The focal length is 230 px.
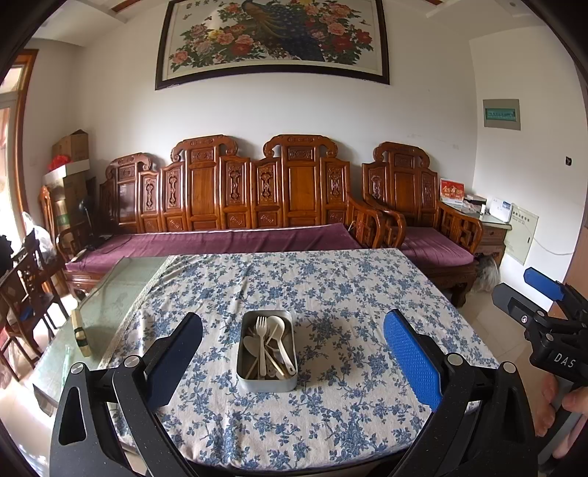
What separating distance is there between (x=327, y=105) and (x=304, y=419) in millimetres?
1735

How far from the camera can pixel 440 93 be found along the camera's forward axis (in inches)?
51.34

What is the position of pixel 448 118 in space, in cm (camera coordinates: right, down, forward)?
(137.2, -116.8, 139.7)

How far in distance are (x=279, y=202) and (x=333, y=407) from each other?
1.356 metres

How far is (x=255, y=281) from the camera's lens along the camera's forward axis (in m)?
0.772

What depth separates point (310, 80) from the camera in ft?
4.247

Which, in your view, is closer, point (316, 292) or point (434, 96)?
point (316, 292)

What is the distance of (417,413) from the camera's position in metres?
0.319

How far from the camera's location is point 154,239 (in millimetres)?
1383

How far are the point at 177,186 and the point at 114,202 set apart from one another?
0.662 meters

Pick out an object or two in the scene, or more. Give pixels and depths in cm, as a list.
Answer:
- table [330,278]: 79.1 cm
- pale plastic fork [261,330]: 52.0 cm
- metal tin [267,383]: 37.6 cm

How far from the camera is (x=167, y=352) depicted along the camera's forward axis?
7.8 cm

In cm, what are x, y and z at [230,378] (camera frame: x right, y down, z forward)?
(-13.9, 28.1, 42.3)

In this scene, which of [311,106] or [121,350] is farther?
[311,106]

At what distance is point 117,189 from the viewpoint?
1.420 meters

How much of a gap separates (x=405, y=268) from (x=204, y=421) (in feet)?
2.828

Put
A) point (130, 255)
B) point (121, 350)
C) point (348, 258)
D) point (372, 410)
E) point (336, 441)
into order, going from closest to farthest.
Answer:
1. point (336, 441)
2. point (372, 410)
3. point (121, 350)
4. point (348, 258)
5. point (130, 255)

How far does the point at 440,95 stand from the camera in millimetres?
1314
